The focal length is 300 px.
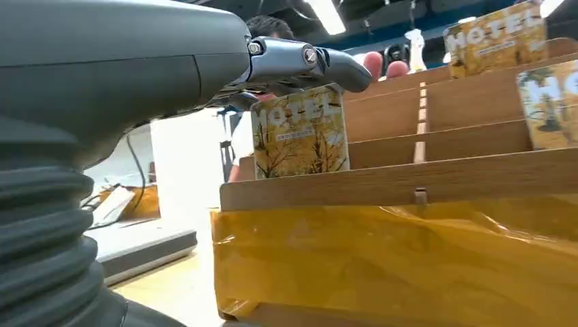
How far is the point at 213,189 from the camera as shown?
2.288ft

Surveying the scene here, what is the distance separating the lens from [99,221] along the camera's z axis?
0.57m

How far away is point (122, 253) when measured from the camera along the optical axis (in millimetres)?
218

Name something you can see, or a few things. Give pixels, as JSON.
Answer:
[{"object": "card", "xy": [299, 133]}]
